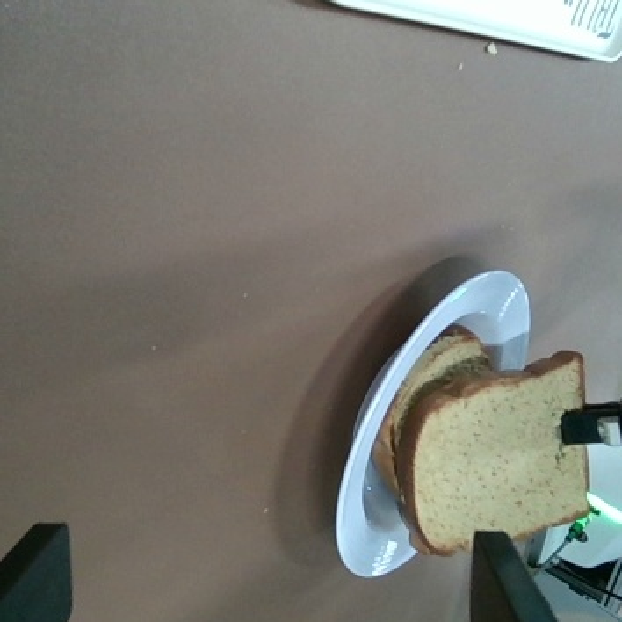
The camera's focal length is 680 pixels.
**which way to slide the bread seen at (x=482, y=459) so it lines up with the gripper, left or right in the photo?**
left

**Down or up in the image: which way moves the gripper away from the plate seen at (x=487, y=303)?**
down

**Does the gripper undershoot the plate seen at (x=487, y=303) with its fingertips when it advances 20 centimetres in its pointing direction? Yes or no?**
yes

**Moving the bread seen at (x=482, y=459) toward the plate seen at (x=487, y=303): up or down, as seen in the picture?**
up

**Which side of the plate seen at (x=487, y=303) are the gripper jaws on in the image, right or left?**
left

